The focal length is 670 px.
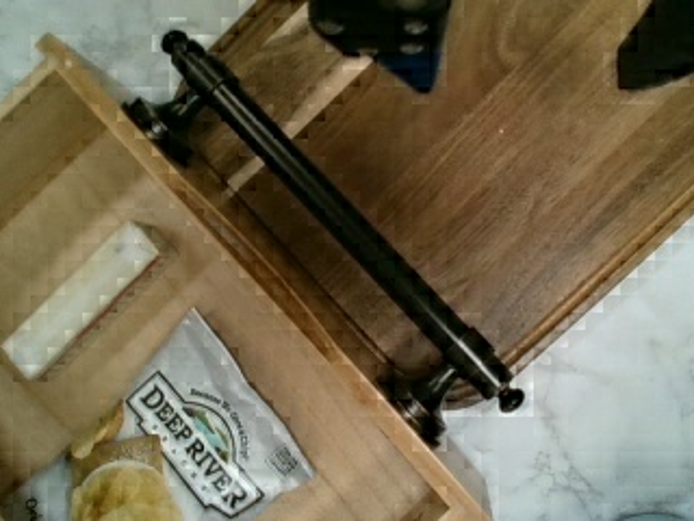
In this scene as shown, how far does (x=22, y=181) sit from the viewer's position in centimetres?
45.4

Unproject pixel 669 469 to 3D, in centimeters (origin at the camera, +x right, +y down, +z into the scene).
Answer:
(21.0, 13.7, 42.6)

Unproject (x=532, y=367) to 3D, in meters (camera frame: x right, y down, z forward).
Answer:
(0.126, 0.073, 0.447)

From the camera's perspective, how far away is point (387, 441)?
427mm

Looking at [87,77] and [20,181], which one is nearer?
[87,77]

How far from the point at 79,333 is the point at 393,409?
20.9cm

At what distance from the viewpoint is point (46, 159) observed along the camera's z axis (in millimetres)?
455

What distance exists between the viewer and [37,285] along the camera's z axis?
46.9 cm

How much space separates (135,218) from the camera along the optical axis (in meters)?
0.463

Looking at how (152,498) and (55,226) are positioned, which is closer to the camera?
(152,498)

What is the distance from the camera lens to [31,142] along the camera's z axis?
432mm

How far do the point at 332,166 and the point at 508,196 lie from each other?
0.122m

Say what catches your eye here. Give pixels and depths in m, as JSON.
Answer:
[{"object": "drawer", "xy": [57, 218], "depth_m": 0.472}, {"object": "chip bag", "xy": [198, 433], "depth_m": 0.418}, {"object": "white block", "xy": [76, 298], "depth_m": 0.427}, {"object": "handle", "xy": [350, 233], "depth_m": 0.386}, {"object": "cutting board", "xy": [577, 163], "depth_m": 0.436}]

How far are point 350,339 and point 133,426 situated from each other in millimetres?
142

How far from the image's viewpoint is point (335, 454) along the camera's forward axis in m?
0.432

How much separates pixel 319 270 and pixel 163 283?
0.103 m

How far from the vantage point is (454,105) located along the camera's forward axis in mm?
453
